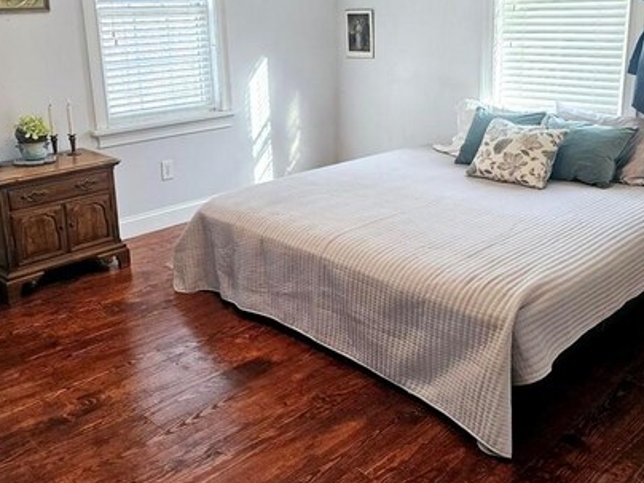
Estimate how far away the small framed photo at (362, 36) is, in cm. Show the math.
Endpoints: (360, 9), (360, 57)
Physical size ≈ 36.4 cm
Size in pixels = 57 − 9 = 48 px
Focal length ≈ 640 px
Distance from the camera = focal length × physical size / size in pixels = 640 × 36.4 / 48 = 485.3 cm
